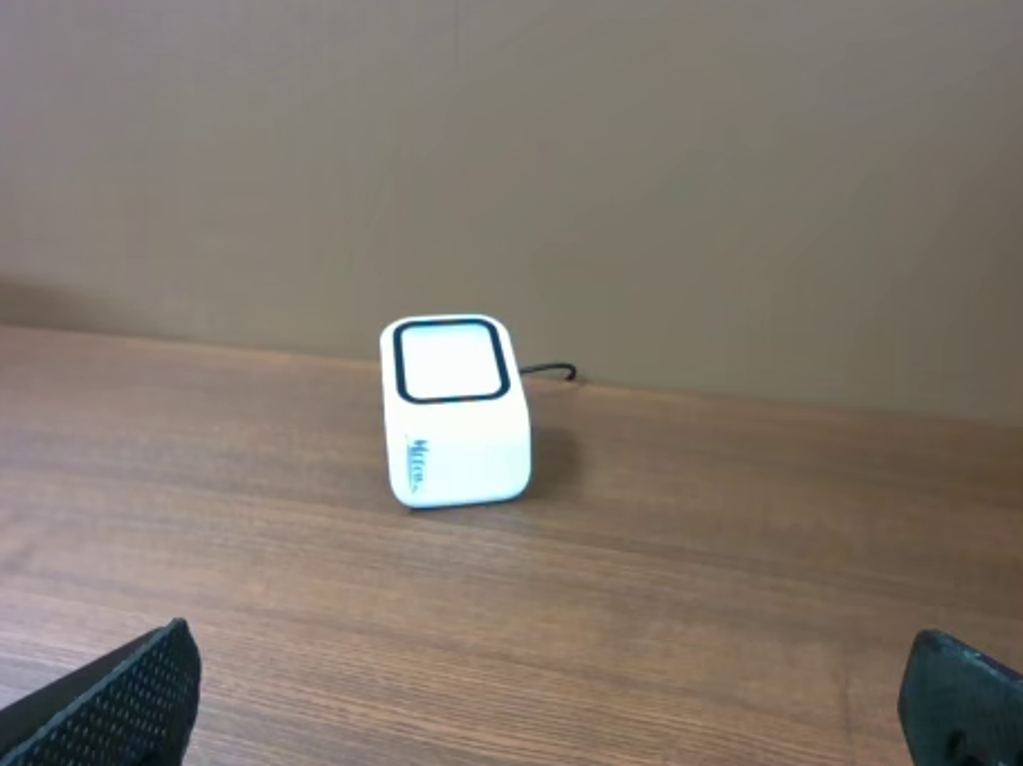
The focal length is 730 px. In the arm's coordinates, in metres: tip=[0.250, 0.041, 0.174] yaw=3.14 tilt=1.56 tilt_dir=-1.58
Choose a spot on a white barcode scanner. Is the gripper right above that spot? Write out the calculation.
White barcode scanner: at (455, 403)
Spot straight below the gripper: below the image
Gap right in the image ≈ -0.058 m
Gap up in the image ≈ 0.348 m
Image right, in the arm's axes = (cos(yaw), sin(yaw)) = (cos(3.14), sin(3.14)) = (-1.000, 0.002)
Image up, in the arm's axes = (-sin(yaw), cos(yaw)) = (-0.002, -1.000)
Move = gap right · image right + gap up · image up = -0.058 · (-1.000, 0.002) + 0.348 · (-0.002, -1.000) = (0.057, -0.348) m
New position = tip + move = (0.250, 0.041) + (0.057, -0.348) = (0.307, -0.307) m
Length of the move = √(0.057² + (-0.348)²) = 0.353 m
Lined up (within 0.02 m)? 0.353 ≥ 0.02, so no
